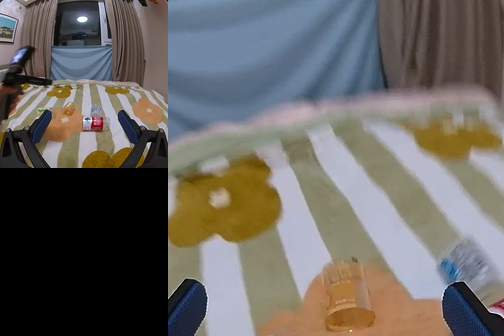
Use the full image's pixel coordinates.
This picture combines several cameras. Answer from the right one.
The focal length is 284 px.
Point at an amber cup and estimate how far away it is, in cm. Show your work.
Location: (346, 296)
Edge pixels: (323, 301), (368, 291)
Apparent size = sqrt((368 - 323)^2 + (301 - 291)^2) = 46 px
True size: about 5.4 cm
Depth = focal length * true size / apparent size = 284 * 5.4 / 46 = 33.3 cm
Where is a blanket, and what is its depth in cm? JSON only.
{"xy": [281, 207], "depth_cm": 51.2}
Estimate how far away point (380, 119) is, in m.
0.717
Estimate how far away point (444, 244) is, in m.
0.410
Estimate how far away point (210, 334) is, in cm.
32.2
